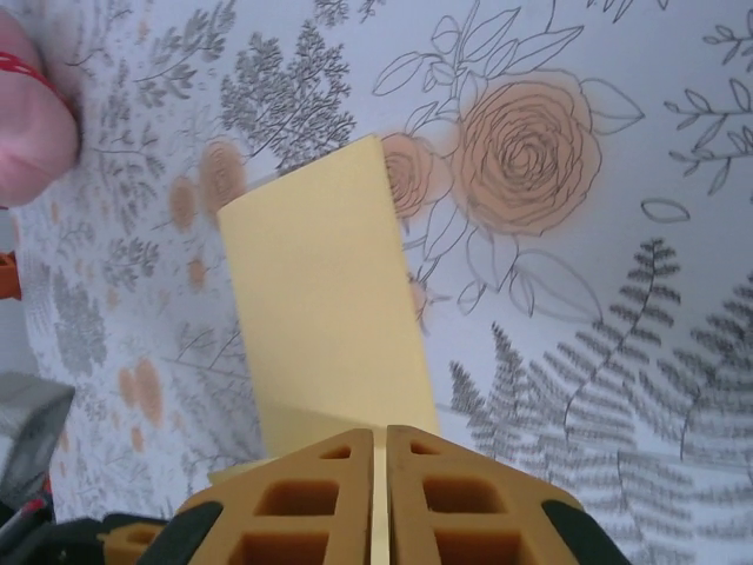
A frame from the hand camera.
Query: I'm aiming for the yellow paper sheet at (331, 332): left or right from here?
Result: left
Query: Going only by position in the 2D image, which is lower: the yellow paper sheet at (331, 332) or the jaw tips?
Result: the jaw tips
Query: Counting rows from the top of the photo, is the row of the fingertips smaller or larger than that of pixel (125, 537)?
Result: smaller
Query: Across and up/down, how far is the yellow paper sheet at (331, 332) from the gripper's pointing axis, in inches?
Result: left 0.7 inches, then down 0.9 inches
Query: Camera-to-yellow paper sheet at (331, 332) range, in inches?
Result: 6.9 inches
